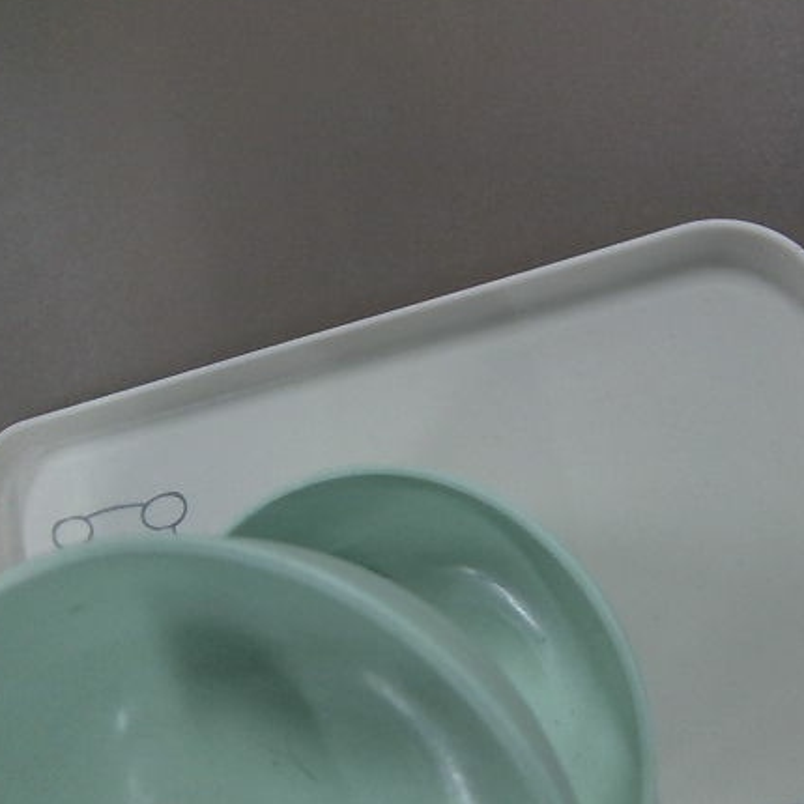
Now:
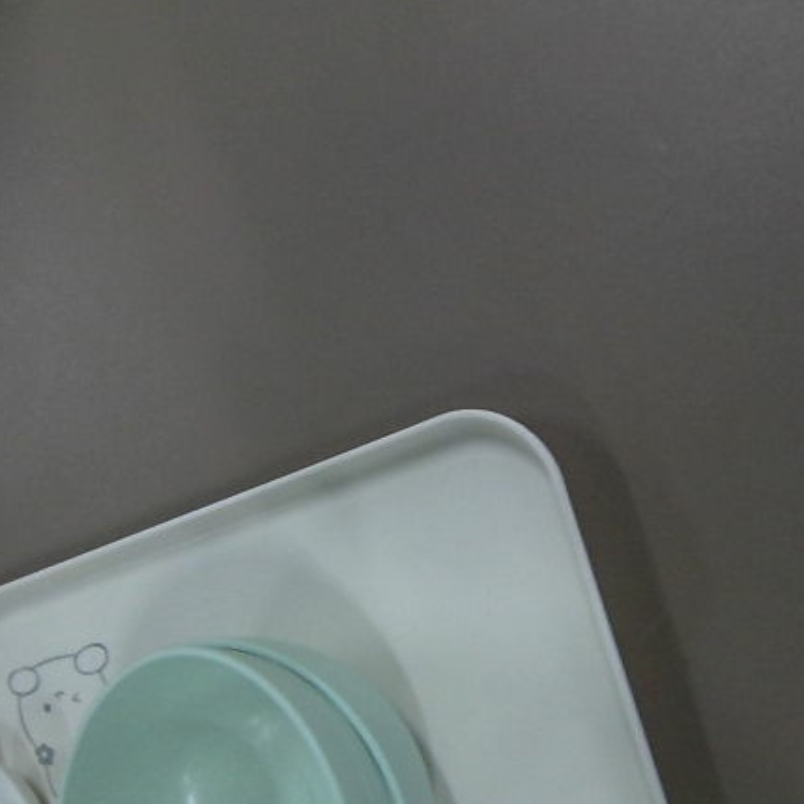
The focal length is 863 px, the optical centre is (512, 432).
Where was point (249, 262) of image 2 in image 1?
[432, 37]
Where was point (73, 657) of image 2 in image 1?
[141, 507]
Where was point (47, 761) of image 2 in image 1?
hidden
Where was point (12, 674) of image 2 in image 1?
[58, 523]
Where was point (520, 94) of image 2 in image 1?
out of view
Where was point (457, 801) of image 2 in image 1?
[636, 720]
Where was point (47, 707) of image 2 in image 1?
hidden
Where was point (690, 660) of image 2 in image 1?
out of view
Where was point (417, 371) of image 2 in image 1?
[644, 178]
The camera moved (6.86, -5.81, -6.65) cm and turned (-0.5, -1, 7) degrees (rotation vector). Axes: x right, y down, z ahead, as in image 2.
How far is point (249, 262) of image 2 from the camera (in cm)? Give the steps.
Match in image 1: (432, 37)
Lens distortion: small
Without the rotation = (432, 37) rotated by (0.5, 1, -7) degrees = (399, 40)
Disparity in y = 40 - 262 = -222 px
Pixels from centre = 40 - 432 = -392 px
Depth = (focal length * move down - pixels from centre * move ahead) / disparity = (863 * (-5.81) - (-392) * (-6.65)) / (-222) = (-5014.03 - 2606.8) / (-222) = -7620.83 / (-222) = 34.3 cm
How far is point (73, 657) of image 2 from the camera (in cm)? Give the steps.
Match in image 1: (141, 507)
Lens distortion: small
Without the rotation = (141, 507) rotated by (0.5, 1, -7) degrees = (170, 542)
Disparity in y = 542 - 657 = -115 px
Pixels from centre = 542 - 432 = 110 px
Depth = (focal length * move down - pixels from centre * move ahead) / disparity = (863 * (-5.81) - 110 * (-6.65)) / (-115) = (-5014.03 - (-731.5)) / (-115) = -4282.53 / (-115) = 37.2 cm
